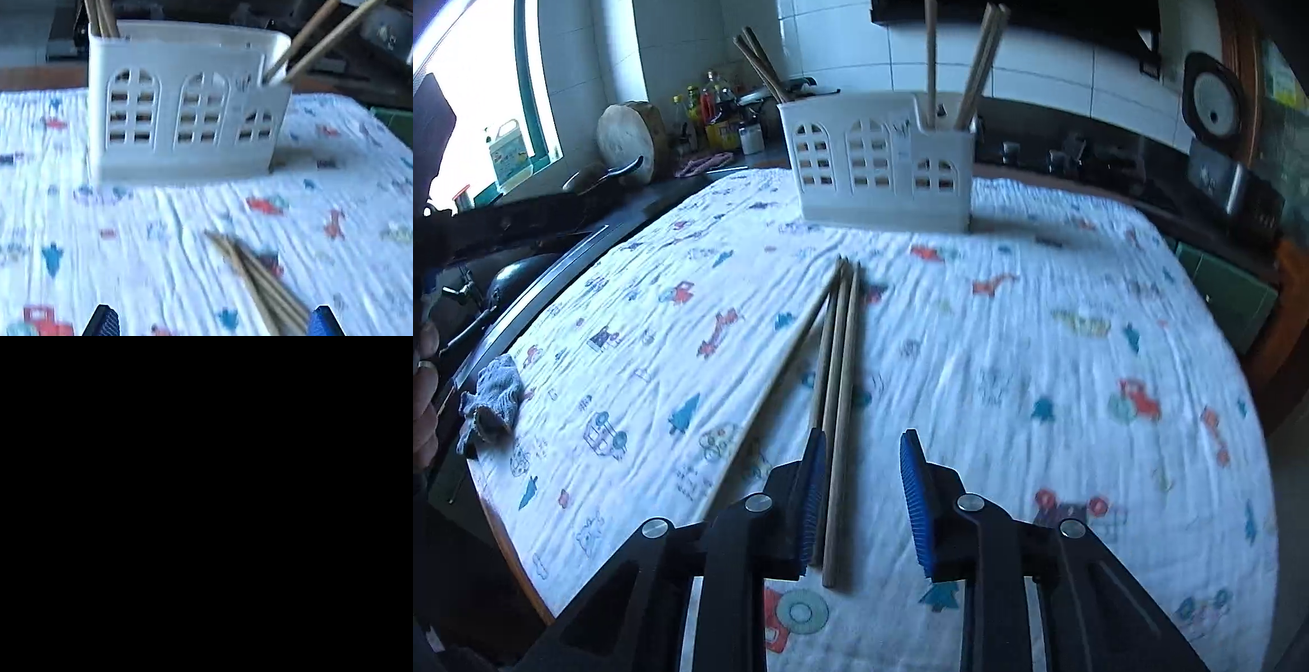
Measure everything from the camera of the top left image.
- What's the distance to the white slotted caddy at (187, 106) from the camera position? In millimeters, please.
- approximately 348 mm
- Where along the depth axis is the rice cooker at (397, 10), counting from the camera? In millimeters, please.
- approximately 976 mm
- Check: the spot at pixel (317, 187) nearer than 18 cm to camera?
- nope
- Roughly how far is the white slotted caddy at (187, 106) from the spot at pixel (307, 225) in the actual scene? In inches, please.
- approximately 6.2 in
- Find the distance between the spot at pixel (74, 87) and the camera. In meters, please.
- approximately 0.555 m
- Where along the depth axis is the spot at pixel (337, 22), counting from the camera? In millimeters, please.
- approximately 1307 mm
